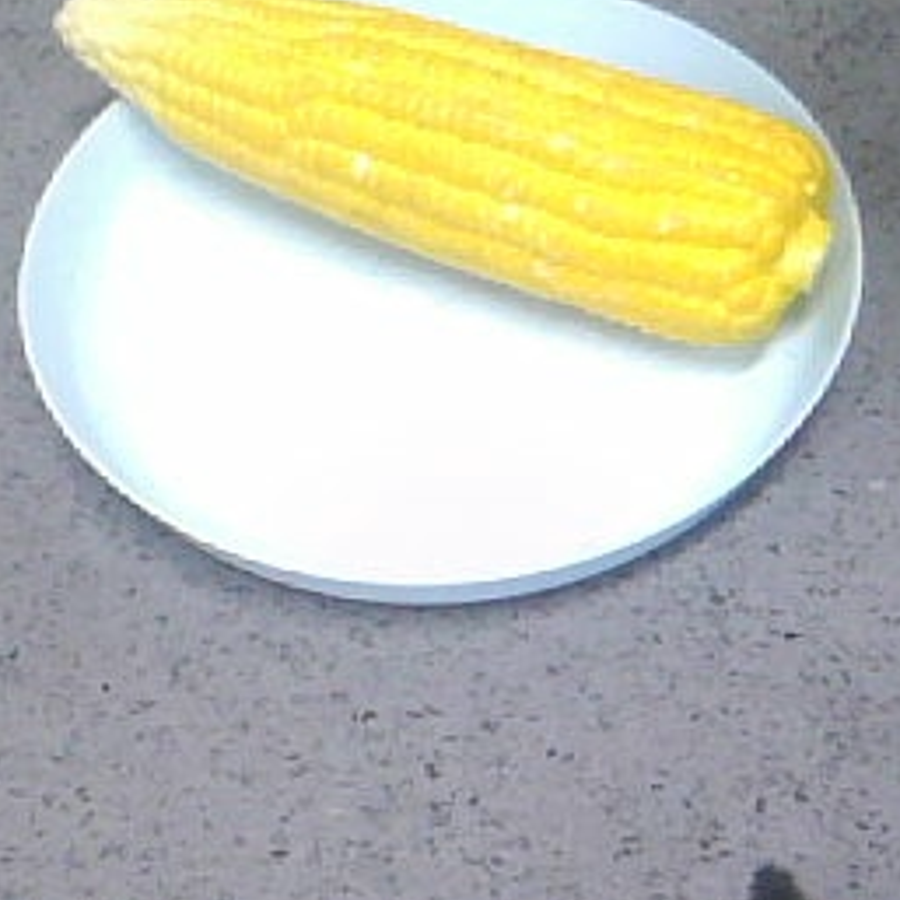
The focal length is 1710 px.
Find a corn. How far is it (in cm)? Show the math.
Location: (639, 201)
Edge pixels: (409, 249), (471, 33)
Apparent span = sqrt((471 - 409)^2 + (249 - 33)^2) = 225 px
Physical span: about 4.6 cm
Distance = focal length * physical span / apparent span = 1710 * 4.6 / 225 = 35.0 cm
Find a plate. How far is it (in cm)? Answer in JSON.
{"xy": [369, 421], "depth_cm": 37.0}
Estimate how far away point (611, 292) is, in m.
0.359
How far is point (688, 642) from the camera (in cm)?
33.8
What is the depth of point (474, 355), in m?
0.379
